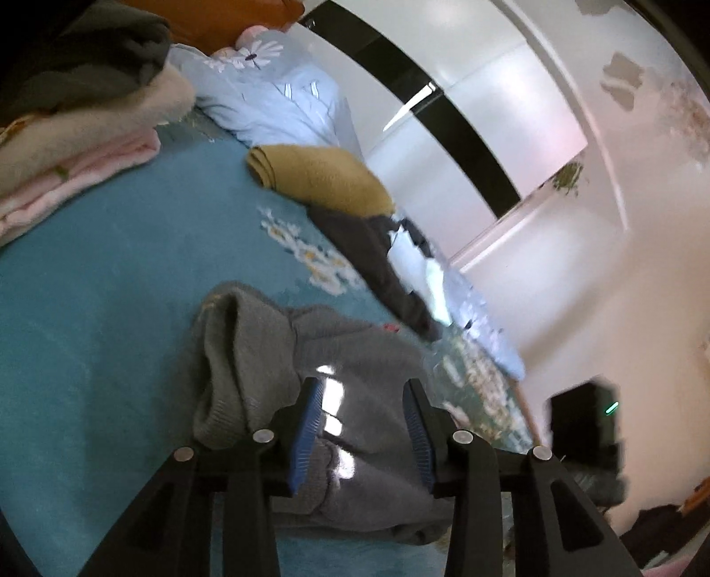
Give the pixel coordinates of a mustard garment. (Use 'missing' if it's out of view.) [320, 178]
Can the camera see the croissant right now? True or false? false
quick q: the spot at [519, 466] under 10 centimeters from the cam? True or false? true
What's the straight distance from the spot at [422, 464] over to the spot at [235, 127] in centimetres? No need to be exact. around 69 centimeters
